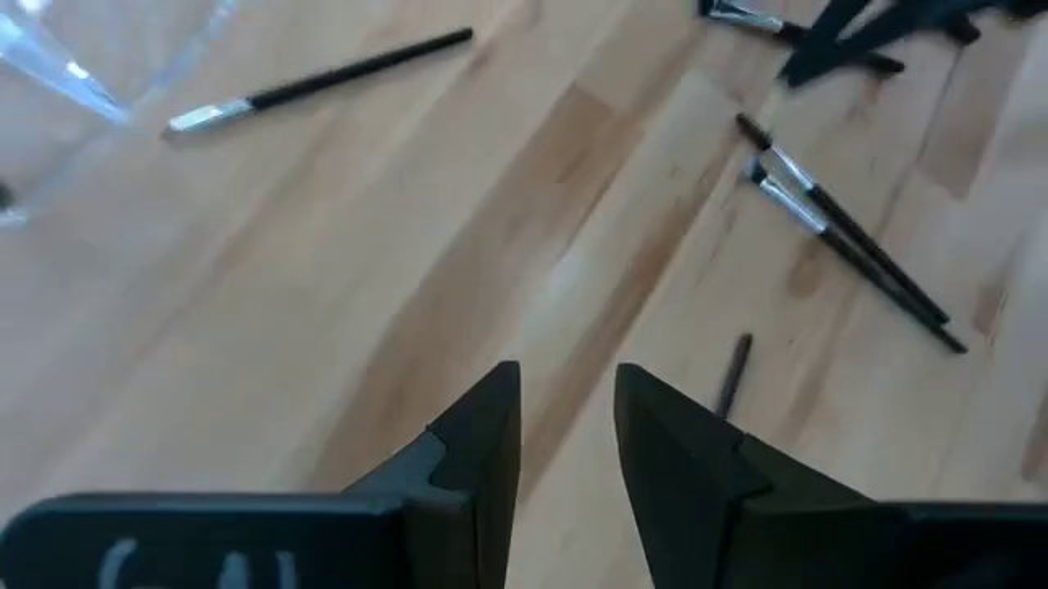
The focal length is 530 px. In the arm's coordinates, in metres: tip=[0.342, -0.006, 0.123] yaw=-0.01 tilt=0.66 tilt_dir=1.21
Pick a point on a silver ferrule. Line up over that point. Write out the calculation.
Silver ferrule: at (208, 115)
Where the gripper would land: (478, 419)
Error right in the image ≈ -0.116 m
Error up in the image ≈ 0.120 m
Image right, in the arm's axes = (cos(yaw), sin(yaw)) = (cos(-0.01), sin(-0.01)) = (1.000, -0.010)
Image up, in the arm's axes = (-sin(yaw), cos(yaw)) = (0.010, 1.000)
Move = error right × image right + error up × image up = -0.116 × (1.000, -0.010) + 0.120 × (0.010, 1.000) = (-0.115, 0.121) m
Goal = tip + move = (0.342, -0.006) + (-0.115, 0.121) = (0.227, 0.115) m
Length of the move = √((-0.115)² + 0.121²) = 0.167 m
Already lined up (within 0.02 m)? 0.167 ≥ 0.02, so no
